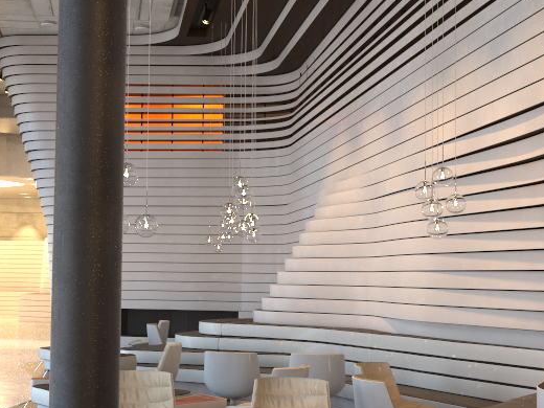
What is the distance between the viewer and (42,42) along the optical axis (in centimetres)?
1755

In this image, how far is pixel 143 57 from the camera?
57.9 feet

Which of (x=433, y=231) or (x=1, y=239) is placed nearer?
(x=433, y=231)

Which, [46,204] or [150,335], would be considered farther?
[46,204]

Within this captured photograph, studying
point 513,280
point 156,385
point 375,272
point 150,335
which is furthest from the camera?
point 150,335

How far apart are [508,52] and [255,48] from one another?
9764mm

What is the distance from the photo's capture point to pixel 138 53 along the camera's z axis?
57.7 ft

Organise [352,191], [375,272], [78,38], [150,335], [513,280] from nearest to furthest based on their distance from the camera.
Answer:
[78,38] → [513,280] → [375,272] → [352,191] → [150,335]

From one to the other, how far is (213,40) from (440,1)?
832 cm

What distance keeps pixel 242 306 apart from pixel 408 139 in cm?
770

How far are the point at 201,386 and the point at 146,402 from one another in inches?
172

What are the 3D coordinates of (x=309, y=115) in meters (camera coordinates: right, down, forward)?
(0.60, -1.45, 15.34)

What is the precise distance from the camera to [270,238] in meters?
17.2

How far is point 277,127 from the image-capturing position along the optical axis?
1722 cm

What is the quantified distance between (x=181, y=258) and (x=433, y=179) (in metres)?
10.3

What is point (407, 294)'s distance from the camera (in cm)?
1023

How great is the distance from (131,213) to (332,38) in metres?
5.54

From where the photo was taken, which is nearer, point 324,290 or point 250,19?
point 324,290

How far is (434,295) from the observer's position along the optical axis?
31.9 feet

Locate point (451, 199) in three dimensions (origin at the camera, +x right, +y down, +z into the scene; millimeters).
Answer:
(1478, -36, 7767)

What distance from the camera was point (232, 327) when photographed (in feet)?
40.3

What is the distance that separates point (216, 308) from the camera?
683 inches

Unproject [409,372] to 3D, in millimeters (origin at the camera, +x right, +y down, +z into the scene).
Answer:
(1476, 1823, 10026)
